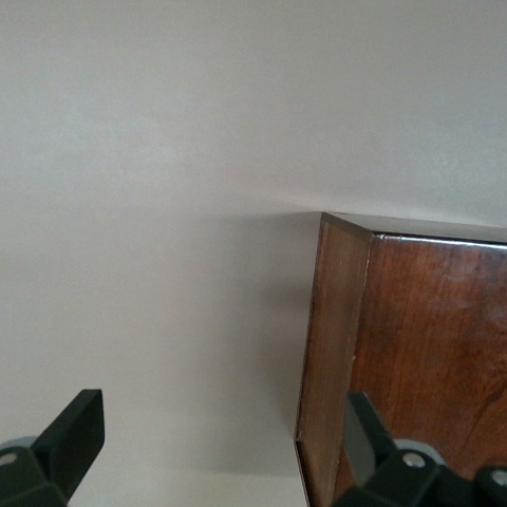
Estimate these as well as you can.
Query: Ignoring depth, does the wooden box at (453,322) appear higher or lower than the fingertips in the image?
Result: The wooden box at (453,322) is higher in the image.
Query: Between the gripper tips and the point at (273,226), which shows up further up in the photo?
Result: The point at (273,226) is further up in the photo.
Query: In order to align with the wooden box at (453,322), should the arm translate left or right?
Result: From what I can see, right.
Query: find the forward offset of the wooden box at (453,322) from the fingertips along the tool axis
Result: Still 198 millimetres.
